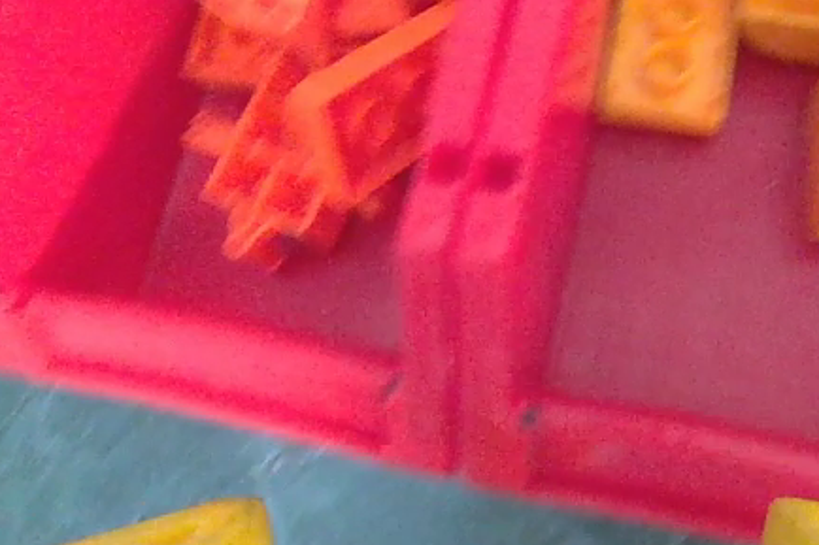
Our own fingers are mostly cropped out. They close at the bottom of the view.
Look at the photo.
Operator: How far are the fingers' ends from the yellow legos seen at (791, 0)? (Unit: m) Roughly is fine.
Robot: It measures 0.15 m.
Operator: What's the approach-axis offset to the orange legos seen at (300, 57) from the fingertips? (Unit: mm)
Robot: The orange legos seen at (300, 57) is 130 mm ahead.
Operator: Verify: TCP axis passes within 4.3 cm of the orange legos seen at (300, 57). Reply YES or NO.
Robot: NO
